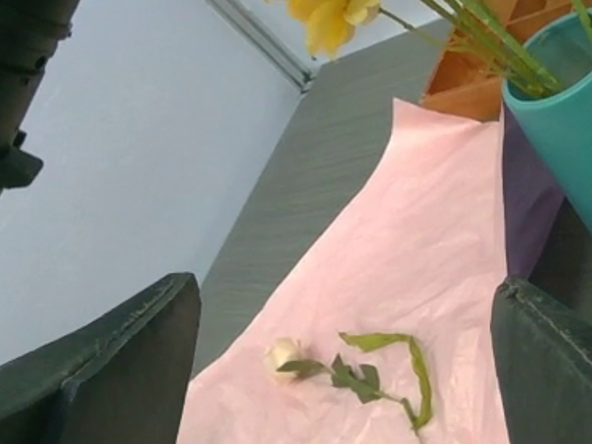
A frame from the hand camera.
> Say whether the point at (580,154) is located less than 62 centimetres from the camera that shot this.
Yes.
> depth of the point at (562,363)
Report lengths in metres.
0.098
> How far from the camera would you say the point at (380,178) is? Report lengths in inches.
31.4
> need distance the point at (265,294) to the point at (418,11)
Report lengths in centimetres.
46.0
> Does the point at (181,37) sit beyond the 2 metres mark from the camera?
No.
